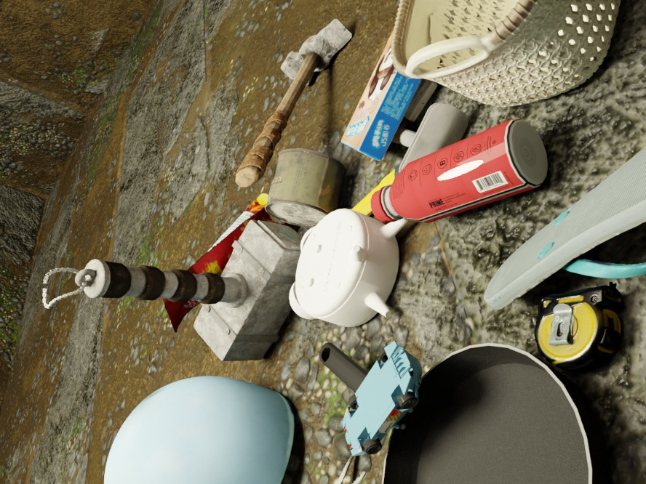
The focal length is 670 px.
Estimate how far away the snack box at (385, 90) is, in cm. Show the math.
Opposite edges: (391, 37), (342, 142)
Real size ≈ 13.4 cm
Size in pixels = √((391 - 342)² + (142 - 37)²) = 116 px
Depth = focal length · real size / size in pixels = 670 · 13.4 / 116 = 77.4 cm
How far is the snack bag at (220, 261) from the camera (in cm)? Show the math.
Opposite edges: (267, 198), (168, 316)
Real size ≈ 20.8 cm
Size in pixels = √((267 - 168)² + (316 - 198)²) = 154 px
Depth = focal length · real size / size in pixels = 670 · 20.8 / 154 = 90.5 cm
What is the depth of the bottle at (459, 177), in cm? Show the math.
Opposite edges: (371, 205), (545, 147)
Real size ≈ 17.1 cm
Size in pixels = √((545 - 371)² + (205 - 147)²) = 183 px
Depth = focal length · real size / size in pixels = 670 · 17.1 / 183 = 62.6 cm
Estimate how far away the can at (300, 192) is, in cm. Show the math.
Opposite edges: (313, 151), (297, 225)
Real size ≈ 9.7 cm
Size in pixels = √((313 - 297)² + (225 - 151)²) = 76 px
Depth = focal length · real size / size in pixels = 670 · 9.7 / 76 = 85.5 cm
